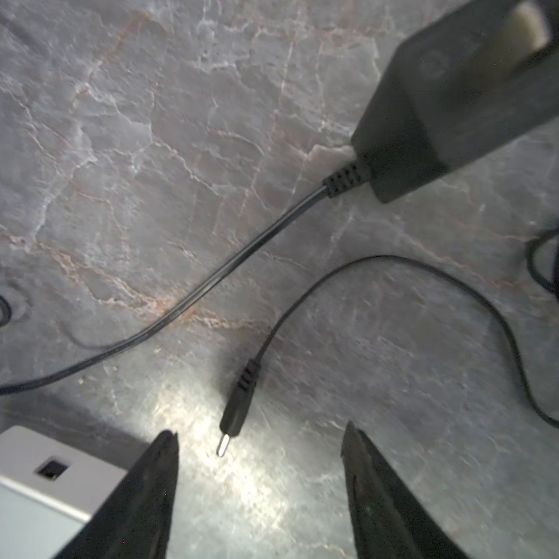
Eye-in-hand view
If this photo were flipped top to bottom, which half would the port @ column 51, row 468 appear in, right or left? -> left
To correct an aim that landed on the port @ column 51, row 468 when the small black barrel plug @ column 236, row 411 was the target, which way in the image should it move, right or left? -> right
Which is nearer to bumping into the top border of the picture: the white rectangular plastic switch @ column 11, row 507 or the small black barrel plug @ column 236, row 411? -> the small black barrel plug
Scanning the camera image from right to left, does the white rectangular plastic switch @ column 11, row 507 show up later than the gripper? -> yes
